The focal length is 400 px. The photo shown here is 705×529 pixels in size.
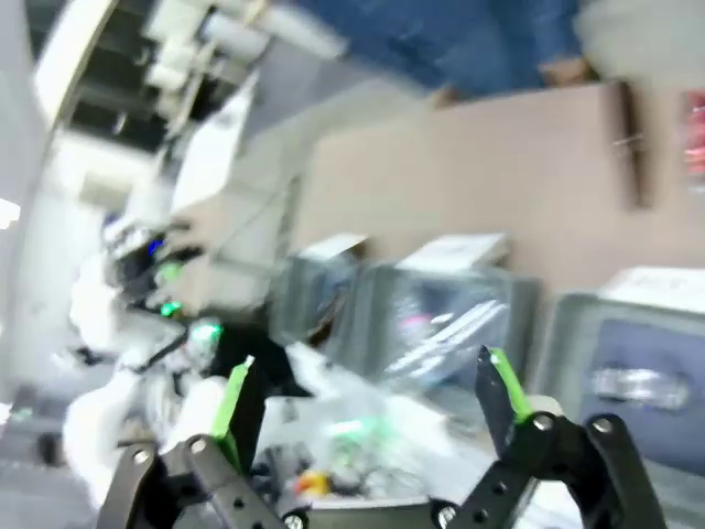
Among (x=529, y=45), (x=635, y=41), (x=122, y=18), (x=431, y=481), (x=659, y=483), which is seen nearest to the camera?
(x=659, y=483)

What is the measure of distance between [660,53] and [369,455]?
5.955 feet

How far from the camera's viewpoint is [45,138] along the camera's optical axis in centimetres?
399.3

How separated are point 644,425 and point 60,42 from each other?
604.7cm

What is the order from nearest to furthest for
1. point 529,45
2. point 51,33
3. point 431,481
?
point 529,45
point 431,481
point 51,33

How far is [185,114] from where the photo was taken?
4.337 m

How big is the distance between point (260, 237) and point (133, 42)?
3.811 meters

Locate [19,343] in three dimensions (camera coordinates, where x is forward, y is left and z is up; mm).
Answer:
(3925, 4408, -921)

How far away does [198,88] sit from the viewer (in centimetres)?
431.0

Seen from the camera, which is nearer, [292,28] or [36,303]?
[292,28]

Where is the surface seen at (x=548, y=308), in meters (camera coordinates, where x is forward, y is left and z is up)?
(0.526, -0.278, -0.049)

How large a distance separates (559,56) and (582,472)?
739mm

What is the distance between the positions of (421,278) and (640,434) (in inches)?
17.24

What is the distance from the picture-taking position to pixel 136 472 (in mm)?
85

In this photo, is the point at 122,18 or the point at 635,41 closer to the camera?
the point at 635,41

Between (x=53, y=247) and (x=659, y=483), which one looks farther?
(x=53, y=247)

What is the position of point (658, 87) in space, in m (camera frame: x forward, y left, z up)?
(0.416, -0.443, 0.270)

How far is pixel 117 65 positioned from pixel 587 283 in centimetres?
640.7

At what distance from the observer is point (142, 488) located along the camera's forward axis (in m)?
0.082

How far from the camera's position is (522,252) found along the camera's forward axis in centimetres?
57.7

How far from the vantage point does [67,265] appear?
4425 mm

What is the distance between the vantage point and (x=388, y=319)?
0.730 metres

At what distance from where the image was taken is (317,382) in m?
0.844
